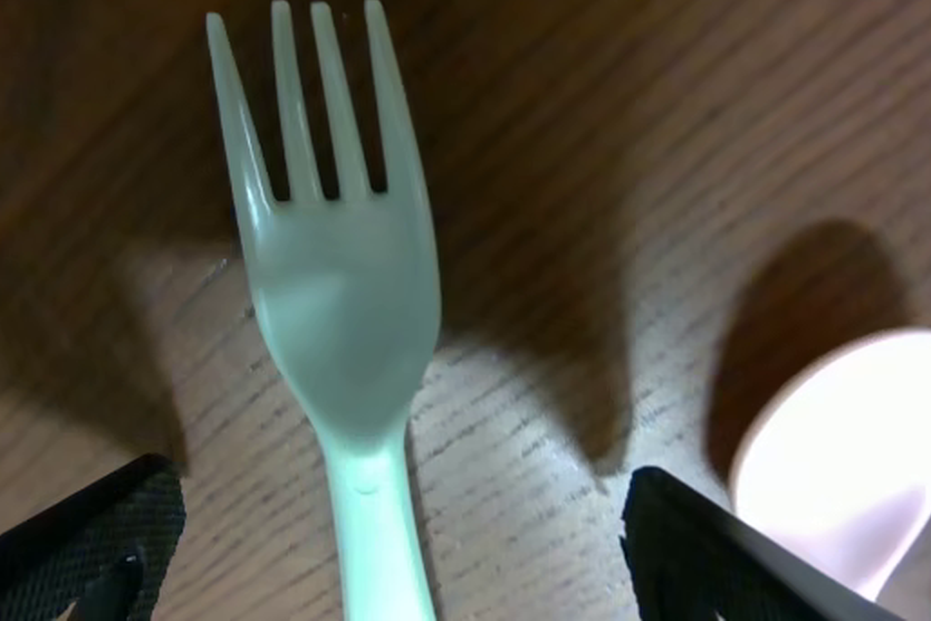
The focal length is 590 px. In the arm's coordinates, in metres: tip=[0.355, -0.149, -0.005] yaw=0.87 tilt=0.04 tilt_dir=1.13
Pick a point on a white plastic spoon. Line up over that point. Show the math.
White plastic spoon: pixel (848, 442)
Spot straight below the gripper: (396, 495)
Gap right in the picture ≈ 0.071 m
Gap up in the picture ≈ 0.012 m
Picture right, in the arm's axes = (cos(yaw), sin(yaw)) = (cos(0.87), sin(0.87)) = (0.645, 0.764)
Picture up, in the arm's axes = (-sin(yaw), cos(yaw)) = (-0.764, 0.645)
Move = gap right × picture right + gap up × picture up = 0.071 × (0.645, 0.764) + 0.012 × (-0.764, 0.645) = (0.037, 0.062) m
New position = tip + move = (0.355, -0.149) + (0.037, 0.062) = (0.392, -0.087) m
Length of the move = √(0.037² + 0.062²) = 0.072 m
Already lined up (within 0.02 m)? 0.072 ≥ 0.02, so no
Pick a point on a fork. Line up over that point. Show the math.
Fork: pixel (337, 256)
Spot straight below the gripper: (396, 495)
Gap right in the picture ≈ -0.008 m
Gap up in the picture ≈ 0.043 m
Picture right, in the arm's axes = (cos(yaw), sin(yaw)) = (cos(0.87), sin(0.87)) = (0.645, 0.764)
Picture up, in the arm's axes = (-sin(yaw), cos(yaw)) = (-0.764, 0.645)
Move = gap right × picture right + gap up × picture up = -0.008 × (0.645, 0.764) + 0.043 × (-0.764, 0.645) = (-0.038, 0.022) m
New position = tip + move = (0.355, -0.149) + (-0.038, 0.022) = (0.317, -0.127) m
Length of the move = √((-0.038)² + 0.022²) = 0.044 m
Already lined up (within 0.02 m)? 0.044 ≥ 0.02, so no
